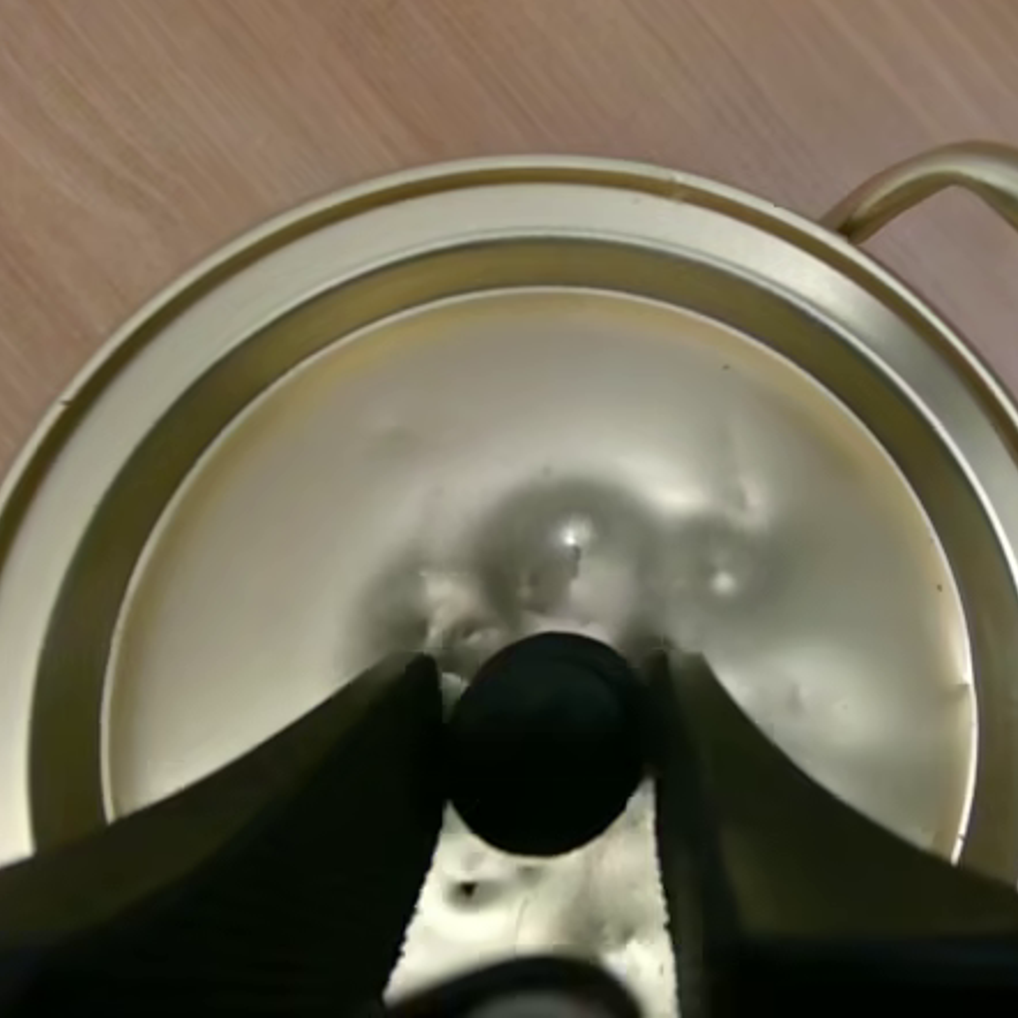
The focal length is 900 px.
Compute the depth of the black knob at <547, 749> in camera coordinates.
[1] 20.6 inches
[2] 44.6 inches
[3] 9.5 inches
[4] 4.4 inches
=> 4
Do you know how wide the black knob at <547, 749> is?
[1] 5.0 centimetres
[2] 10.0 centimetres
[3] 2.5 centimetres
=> 3
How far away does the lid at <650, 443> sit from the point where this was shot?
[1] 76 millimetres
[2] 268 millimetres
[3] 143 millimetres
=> 3
